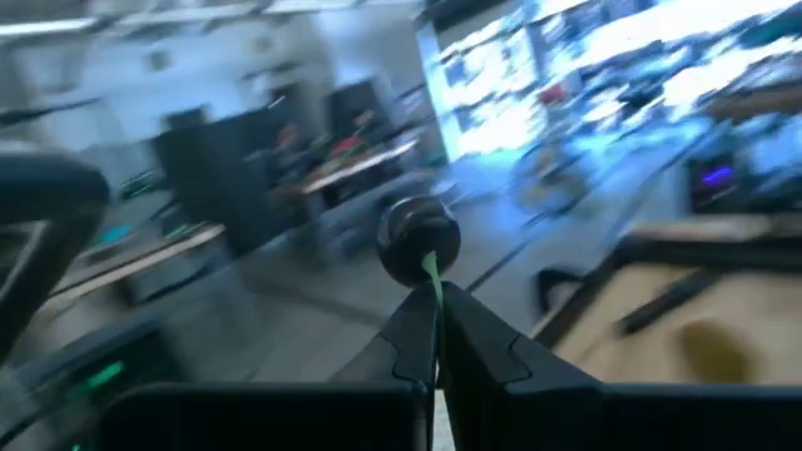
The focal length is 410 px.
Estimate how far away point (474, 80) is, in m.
4.426
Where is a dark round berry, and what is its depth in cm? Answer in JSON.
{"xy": [419, 238], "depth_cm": 10.6}
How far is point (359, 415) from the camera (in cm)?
3.5
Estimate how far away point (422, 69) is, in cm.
451.5
